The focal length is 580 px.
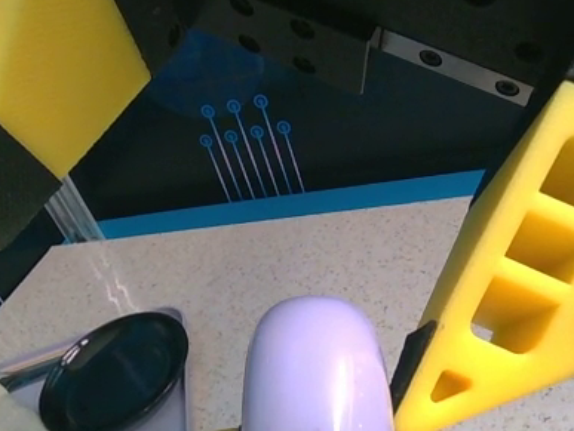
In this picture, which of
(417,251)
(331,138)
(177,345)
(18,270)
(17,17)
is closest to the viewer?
(17,17)

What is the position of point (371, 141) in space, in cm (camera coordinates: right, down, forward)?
(10.5, -9.1, 71.9)

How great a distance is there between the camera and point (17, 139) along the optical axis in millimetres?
111

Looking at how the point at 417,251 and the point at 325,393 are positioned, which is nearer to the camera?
the point at 325,393

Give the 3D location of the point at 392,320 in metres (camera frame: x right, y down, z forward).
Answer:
(0.097, 0.097, 0.521)

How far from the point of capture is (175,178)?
82.4 cm

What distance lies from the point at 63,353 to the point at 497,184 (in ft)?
1.983

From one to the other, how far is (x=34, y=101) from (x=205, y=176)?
703mm

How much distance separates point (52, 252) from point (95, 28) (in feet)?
2.569

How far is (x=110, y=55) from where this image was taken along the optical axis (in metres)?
0.130

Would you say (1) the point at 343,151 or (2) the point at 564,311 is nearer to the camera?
(2) the point at 564,311

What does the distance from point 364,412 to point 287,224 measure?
64.2cm

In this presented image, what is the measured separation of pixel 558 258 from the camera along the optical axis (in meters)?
0.091

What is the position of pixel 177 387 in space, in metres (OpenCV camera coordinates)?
(-0.101, 0.158, 0.526)

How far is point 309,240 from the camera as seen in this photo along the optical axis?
671 millimetres

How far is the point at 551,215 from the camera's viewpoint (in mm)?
83

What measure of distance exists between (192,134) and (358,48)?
66.0cm

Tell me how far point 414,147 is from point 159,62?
0.592 meters

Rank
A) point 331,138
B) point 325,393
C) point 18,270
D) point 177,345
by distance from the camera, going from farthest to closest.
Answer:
point 18,270 → point 331,138 → point 177,345 → point 325,393

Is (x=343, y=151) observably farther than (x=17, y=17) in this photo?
Yes

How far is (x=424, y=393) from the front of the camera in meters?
0.087

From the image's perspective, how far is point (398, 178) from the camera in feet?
2.425

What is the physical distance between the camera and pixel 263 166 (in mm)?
778
